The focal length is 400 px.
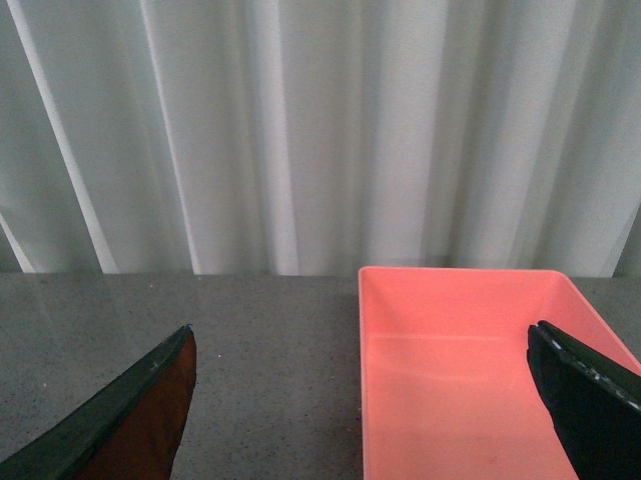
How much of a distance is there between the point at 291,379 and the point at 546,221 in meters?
0.484

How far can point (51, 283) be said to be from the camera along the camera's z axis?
650 mm

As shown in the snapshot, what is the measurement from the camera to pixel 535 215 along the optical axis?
619 mm

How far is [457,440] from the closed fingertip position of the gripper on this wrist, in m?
0.362

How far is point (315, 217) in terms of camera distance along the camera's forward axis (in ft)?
2.042

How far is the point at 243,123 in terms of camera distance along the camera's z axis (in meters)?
0.578

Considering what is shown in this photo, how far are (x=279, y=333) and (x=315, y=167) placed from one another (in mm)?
241

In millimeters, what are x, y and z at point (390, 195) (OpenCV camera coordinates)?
(102, -73, 589)

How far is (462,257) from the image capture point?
66.2 centimetres

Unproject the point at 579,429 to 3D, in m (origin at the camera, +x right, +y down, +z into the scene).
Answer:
(0.054, 0.039, 0.083)

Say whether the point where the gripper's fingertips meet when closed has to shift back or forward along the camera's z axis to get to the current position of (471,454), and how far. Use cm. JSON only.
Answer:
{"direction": "forward", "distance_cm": 27.8}

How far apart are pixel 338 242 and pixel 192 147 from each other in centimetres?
26.5

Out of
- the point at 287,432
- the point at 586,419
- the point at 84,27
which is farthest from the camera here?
the point at 84,27

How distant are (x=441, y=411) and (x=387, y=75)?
0.405 metres

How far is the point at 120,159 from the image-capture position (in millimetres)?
598

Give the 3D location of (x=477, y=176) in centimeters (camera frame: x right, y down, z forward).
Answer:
(23.2, -10.2, 58.9)

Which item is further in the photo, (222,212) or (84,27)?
(222,212)

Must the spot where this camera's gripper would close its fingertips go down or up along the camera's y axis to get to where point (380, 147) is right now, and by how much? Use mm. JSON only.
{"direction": "up", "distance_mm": 159}

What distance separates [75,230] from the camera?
0.673 metres

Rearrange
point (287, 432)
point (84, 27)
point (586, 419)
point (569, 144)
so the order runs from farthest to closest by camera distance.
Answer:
point (569, 144) → point (84, 27) → point (287, 432) → point (586, 419)

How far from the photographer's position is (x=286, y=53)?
0.497 meters

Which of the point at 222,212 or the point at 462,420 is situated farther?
the point at 222,212

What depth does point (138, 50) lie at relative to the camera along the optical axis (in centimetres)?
53.0

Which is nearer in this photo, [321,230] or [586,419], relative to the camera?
[586,419]

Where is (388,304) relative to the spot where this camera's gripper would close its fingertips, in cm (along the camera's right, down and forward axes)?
(7.8, 5.3, 40.8)

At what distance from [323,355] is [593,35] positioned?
0.523 m

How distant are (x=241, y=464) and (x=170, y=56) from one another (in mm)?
479
